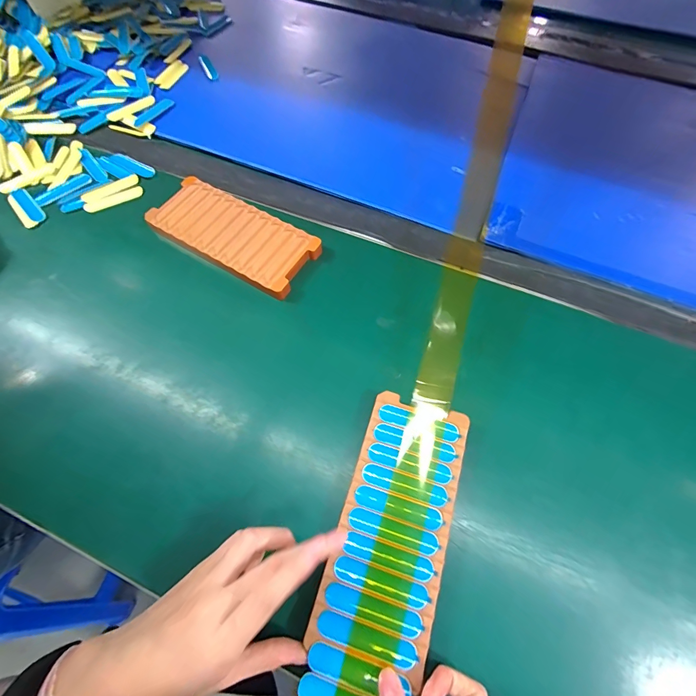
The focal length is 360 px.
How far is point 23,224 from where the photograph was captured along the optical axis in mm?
394

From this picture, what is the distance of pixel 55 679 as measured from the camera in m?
0.204

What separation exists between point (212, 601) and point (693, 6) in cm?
114.6

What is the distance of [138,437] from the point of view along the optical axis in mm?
293

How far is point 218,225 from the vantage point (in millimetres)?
367

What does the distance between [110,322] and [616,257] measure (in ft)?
1.658

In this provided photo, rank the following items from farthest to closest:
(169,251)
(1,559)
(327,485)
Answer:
(1,559) → (169,251) → (327,485)

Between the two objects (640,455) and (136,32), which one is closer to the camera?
(640,455)

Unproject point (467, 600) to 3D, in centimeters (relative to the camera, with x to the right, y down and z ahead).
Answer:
(8.1, 17.1, 24.5)

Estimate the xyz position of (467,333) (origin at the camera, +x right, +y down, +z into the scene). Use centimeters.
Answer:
(10.9, -1.3, 32.8)

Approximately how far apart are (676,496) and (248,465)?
0.332 m

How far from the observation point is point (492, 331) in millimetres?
333

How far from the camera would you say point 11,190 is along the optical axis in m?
0.422

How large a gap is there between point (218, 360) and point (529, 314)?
0.950ft

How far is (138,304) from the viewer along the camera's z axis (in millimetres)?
350

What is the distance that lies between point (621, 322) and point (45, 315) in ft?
1.797

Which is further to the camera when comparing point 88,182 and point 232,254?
point 88,182

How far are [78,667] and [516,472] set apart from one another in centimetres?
30.9

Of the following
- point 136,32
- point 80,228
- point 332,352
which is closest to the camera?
point 332,352

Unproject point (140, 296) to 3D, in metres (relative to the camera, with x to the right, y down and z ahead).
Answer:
(-0.204, -0.051, 0.354)

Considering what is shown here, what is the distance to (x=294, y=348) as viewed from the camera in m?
0.323

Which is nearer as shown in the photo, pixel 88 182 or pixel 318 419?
pixel 318 419

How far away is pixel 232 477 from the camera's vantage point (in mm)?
279
